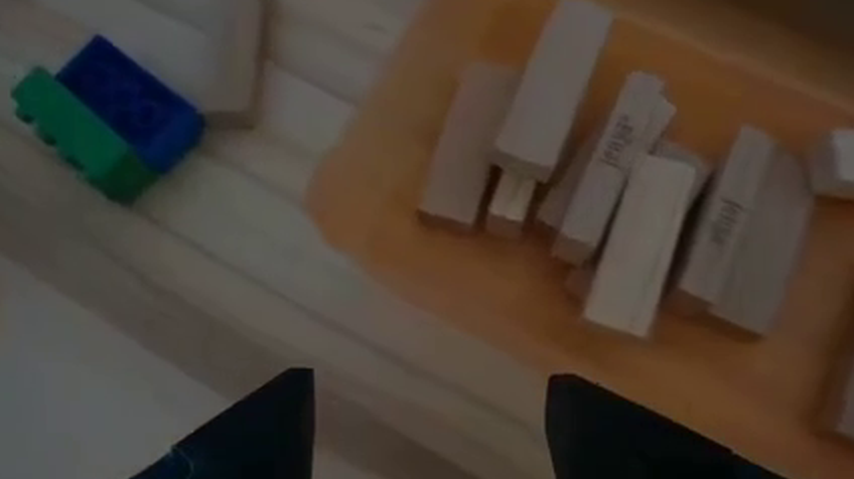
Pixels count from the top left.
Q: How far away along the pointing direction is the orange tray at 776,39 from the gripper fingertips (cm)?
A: 20.7 centimeters
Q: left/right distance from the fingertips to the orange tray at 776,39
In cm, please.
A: right by 16.3 centimeters
